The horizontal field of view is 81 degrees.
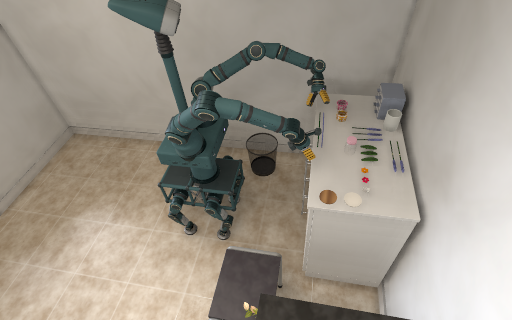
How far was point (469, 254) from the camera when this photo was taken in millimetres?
913

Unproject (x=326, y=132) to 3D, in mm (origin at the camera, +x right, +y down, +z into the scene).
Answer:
(399, -155, 1690)

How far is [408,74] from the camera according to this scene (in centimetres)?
170.0

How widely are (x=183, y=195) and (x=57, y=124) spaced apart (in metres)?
1.860

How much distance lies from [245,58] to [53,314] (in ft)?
6.430

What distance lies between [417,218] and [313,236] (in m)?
0.505

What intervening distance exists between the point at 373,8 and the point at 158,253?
210.2cm

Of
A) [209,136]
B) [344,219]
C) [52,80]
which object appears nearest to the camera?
[344,219]

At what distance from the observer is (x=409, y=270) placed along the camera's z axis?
1.396 meters

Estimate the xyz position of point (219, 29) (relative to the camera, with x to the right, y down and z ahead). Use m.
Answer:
(-0.245, -0.878, 2.011)

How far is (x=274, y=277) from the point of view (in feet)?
4.948

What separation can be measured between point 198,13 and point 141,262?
5.672ft

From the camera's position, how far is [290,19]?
187.6 cm

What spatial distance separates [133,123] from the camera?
284.8cm

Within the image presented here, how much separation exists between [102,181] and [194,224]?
1011 mm

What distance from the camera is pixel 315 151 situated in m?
1.594

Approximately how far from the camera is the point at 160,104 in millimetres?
2606

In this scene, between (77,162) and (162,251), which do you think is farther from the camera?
(77,162)

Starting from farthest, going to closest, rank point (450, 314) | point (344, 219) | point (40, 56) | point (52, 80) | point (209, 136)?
point (52, 80) → point (40, 56) → point (209, 136) → point (344, 219) → point (450, 314)

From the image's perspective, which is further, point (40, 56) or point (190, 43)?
point (40, 56)

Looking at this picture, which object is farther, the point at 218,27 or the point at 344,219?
the point at 218,27

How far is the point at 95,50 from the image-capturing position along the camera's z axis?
2324mm

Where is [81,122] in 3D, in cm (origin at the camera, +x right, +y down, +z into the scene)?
(-174.0, -37.4, 298.2)
